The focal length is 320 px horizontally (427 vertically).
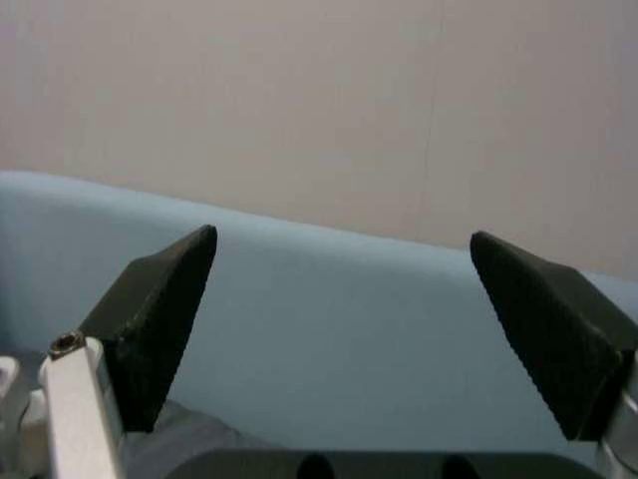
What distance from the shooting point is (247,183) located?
0.851 meters

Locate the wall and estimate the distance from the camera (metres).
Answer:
(299, 100), 0.793 metres

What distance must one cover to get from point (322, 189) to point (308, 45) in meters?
0.259

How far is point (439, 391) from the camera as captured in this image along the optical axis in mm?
668

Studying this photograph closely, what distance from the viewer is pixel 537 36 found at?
66.3cm

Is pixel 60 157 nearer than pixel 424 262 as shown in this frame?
No

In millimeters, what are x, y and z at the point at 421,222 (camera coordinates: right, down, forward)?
(248, -34, 764)

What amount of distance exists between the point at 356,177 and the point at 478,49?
0.333m

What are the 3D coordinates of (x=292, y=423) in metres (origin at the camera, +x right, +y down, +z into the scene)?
(-0.056, 0.323, 0.760)

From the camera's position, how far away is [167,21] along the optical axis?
2.765 ft

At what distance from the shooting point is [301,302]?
72.4 centimetres

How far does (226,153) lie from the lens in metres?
0.853

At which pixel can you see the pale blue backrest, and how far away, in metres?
(329,319), 0.712 metres

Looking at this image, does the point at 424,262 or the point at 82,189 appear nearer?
the point at 424,262

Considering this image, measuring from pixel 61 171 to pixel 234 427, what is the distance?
792mm

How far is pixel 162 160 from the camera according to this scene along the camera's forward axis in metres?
0.898

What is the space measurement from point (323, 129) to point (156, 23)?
0.503 metres

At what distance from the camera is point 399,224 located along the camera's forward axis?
0.776 metres
